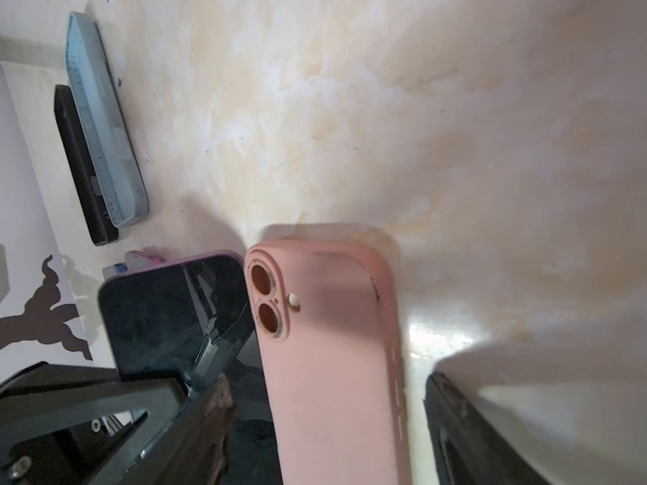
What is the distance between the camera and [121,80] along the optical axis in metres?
0.205

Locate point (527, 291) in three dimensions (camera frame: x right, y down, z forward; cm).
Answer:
(5.4, 1.2, 7.3)

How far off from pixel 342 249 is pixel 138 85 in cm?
19.1

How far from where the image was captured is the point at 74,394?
134 mm

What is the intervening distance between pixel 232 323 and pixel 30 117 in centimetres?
58.5

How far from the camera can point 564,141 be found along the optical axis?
62 mm

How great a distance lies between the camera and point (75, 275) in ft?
1.658

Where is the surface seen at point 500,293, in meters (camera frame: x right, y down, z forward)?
(0.050, 0.013, 0.078)

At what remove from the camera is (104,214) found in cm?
28.6

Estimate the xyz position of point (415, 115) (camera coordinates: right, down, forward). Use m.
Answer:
(0.027, -0.035, 0.080)

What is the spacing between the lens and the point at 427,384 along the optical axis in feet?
0.310

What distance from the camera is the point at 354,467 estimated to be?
0.387 feet

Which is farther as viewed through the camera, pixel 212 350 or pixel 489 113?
pixel 212 350

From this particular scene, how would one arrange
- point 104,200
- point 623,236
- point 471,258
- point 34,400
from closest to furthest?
point 623,236 → point 471,258 → point 34,400 → point 104,200

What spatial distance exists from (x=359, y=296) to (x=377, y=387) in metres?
0.032

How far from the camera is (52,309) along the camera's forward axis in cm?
60.8

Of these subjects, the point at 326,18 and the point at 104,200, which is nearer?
the point at 326,18

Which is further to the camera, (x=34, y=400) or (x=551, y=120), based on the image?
(x=34, y=400)

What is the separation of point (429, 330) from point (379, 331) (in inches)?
0.67

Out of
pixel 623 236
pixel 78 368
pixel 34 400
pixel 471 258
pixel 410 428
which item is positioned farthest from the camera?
pixel 78 368

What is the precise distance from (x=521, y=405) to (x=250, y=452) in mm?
143

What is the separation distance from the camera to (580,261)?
6.5 cm

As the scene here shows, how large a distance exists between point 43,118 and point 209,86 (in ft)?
1.452
